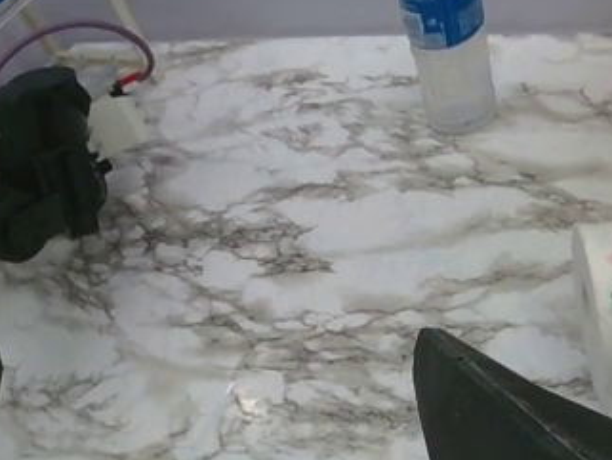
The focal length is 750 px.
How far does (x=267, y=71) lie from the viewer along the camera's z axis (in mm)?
863

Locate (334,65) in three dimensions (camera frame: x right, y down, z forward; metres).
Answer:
(0.029, -0.178, 0.830)

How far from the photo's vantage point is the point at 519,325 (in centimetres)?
54.6

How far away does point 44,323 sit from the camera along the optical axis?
0.681 m

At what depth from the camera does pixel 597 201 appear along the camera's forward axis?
60.2 cm

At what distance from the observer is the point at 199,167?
2.548 feet

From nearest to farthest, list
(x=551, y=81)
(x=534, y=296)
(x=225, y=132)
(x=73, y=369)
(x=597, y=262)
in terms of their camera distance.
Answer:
(x=597, y=262) < (x=534, y=296) < (x=73, y=369) < (x=551, y=81) < (x=225, y=132)

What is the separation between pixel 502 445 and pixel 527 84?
66.3 centimetres

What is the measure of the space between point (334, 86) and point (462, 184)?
213 millimetres

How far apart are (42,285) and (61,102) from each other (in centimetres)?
20.7

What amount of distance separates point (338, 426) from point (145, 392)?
6.53 inches

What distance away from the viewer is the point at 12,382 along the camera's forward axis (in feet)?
2.099

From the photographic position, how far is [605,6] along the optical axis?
73.2cm

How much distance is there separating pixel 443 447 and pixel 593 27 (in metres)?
0.706

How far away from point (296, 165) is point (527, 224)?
0.231 meters

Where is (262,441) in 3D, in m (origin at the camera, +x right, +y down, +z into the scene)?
(-0.032, 0.152, 0.534)

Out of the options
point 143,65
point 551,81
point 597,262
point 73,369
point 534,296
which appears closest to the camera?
point 597,262

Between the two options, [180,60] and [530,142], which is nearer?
[530,142]

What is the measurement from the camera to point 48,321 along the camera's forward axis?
0.680 meters

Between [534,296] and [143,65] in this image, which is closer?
[534,296]

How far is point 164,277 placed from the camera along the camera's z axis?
26.64 inches

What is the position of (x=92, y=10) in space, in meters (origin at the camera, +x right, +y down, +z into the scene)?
(-0.291, -0.299, 1.003)
